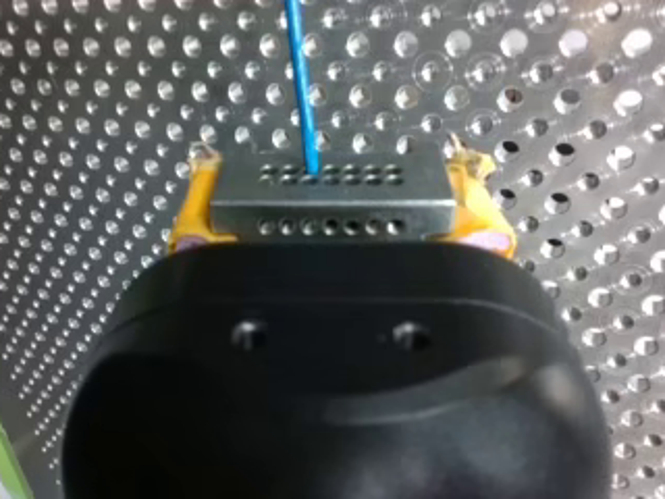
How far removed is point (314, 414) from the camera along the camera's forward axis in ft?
0.23

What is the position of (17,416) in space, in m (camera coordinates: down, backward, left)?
(0.143, -0.524, 0.269)

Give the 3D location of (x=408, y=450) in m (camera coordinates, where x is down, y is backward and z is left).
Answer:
(0.022, -0.068, -0.008)

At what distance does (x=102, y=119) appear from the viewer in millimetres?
325

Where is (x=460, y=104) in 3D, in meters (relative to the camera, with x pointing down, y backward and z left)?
(-0.057, -0.248, -0.050)

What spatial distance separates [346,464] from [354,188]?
67 mm

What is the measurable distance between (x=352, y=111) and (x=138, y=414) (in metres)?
0.21

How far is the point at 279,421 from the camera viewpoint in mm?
69

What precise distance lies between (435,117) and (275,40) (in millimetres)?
75

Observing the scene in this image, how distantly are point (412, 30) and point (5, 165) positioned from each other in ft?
0.88

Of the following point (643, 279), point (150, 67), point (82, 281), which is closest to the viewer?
point (643, 279)

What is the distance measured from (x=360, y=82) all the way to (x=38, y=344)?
333 millimetres

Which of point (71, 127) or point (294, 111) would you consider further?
point (71, 127)

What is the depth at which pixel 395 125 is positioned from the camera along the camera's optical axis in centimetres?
26.2

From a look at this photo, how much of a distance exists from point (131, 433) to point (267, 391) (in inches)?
0.68

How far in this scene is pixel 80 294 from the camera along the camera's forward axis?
15.96 inches

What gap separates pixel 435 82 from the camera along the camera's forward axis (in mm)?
247

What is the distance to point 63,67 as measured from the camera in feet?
1.04

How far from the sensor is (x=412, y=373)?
7.3 centimetres

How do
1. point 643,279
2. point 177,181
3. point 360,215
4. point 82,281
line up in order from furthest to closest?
point 82,281 → point 177,181 → point 643,279 → point 360,215

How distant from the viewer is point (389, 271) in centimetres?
9.1

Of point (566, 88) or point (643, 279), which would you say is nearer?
point (566, 88)

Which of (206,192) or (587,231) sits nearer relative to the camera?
(206,192)
